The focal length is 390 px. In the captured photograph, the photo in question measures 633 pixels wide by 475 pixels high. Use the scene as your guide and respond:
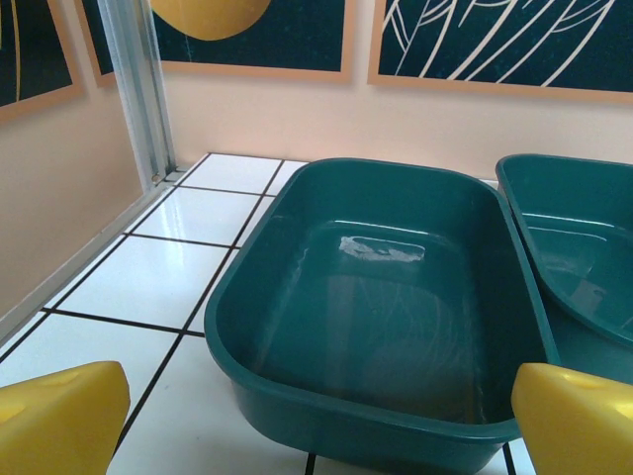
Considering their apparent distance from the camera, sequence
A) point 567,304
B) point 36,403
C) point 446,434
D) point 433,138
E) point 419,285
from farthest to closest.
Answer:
point 433,138, point 419,285, point 567,304, point 446,434, point 36,403

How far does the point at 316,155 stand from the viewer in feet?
1.625

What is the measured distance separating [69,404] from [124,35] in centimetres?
45.3

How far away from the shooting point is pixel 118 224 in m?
0.410

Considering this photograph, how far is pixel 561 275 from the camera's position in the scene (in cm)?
31.8

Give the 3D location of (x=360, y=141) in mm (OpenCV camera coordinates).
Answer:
(56, -120, 475)

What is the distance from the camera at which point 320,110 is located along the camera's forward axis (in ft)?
1.522

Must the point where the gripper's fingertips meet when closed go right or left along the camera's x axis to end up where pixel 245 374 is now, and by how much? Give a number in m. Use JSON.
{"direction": "left", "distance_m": 0.029}

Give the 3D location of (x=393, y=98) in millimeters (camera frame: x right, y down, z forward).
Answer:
(89, -160, 443)

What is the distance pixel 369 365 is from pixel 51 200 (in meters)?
0.324

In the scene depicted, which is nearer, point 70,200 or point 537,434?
point 537,434

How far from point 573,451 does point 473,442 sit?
7.7 cm

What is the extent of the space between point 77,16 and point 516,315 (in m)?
0.452

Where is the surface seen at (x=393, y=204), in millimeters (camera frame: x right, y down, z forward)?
(70, -32, 351)

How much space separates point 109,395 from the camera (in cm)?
8.7

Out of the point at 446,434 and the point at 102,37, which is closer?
the point at 446,434

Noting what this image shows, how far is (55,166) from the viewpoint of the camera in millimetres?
363

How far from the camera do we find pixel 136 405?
21.6 cm

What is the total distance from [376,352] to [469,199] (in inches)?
6.14

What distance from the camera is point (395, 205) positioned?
351mm

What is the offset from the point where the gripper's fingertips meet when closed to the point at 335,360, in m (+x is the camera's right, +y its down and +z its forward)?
(0.012, 0.041, 0.149)

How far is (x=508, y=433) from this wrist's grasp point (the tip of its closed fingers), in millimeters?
95

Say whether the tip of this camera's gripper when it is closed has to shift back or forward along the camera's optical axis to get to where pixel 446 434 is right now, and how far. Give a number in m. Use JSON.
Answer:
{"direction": "forward", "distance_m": 0.047}

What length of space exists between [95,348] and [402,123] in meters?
0.380

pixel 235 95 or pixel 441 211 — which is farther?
pixel 235 95

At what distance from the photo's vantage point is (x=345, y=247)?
0.341 metres

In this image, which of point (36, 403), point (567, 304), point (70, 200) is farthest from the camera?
point (70, 200)
